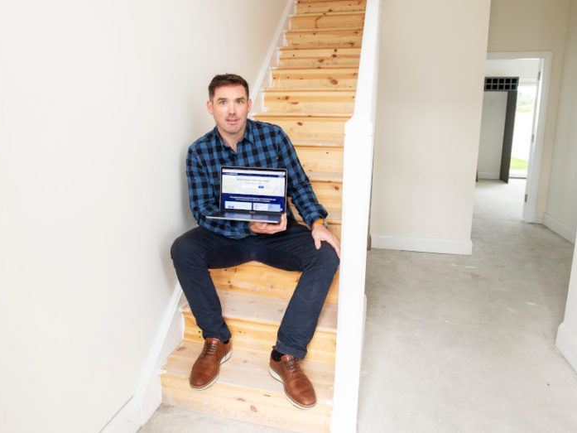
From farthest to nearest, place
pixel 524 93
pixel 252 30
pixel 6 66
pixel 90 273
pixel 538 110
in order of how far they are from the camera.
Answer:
1. pixel 524 93
2. pixel 538 110
3. pixel 252 30
4. pixel 90 273
5. pixel 6 66

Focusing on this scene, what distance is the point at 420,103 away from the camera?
131 inches

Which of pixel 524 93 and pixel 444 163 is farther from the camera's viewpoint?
pixel 524 93

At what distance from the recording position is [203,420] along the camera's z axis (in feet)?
5.00

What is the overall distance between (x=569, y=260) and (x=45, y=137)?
11.7 feet

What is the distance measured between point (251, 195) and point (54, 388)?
83cm

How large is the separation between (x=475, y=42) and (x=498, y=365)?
2.34 m

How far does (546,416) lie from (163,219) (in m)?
1.61

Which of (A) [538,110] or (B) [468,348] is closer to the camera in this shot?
(B) [468,348]

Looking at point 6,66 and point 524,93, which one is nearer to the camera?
point 6,66

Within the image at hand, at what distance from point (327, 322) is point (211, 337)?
44 centimetres

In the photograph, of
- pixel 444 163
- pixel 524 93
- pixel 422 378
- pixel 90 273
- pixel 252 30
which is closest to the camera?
pixel 90 273

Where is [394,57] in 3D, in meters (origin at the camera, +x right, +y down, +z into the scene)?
(0.82, -1.23, 3.28)

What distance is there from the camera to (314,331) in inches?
62.1

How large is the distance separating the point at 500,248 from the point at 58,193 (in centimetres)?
342

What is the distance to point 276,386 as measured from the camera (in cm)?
149

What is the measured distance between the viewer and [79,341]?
119 cm

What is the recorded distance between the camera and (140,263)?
1.48m

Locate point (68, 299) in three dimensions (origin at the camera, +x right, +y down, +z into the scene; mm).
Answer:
(-594, 223, 1141)

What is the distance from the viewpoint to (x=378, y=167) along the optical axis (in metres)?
3.49

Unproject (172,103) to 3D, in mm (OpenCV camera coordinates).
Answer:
(-456, -446, 1665)

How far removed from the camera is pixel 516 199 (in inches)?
232

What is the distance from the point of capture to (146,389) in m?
1.51
